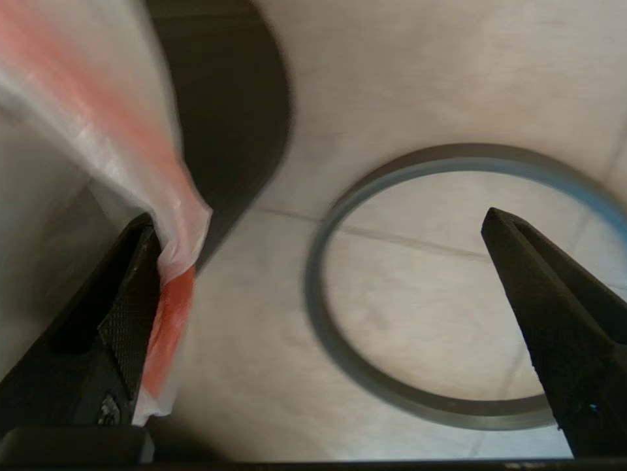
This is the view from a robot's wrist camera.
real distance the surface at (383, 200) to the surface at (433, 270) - 3 inches
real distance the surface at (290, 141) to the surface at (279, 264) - 5 inches
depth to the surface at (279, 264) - 15 inches
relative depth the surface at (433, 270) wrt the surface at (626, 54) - 4 inches
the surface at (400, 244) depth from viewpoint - 13 inches
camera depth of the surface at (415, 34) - 10 inches
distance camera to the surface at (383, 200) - 12 inches
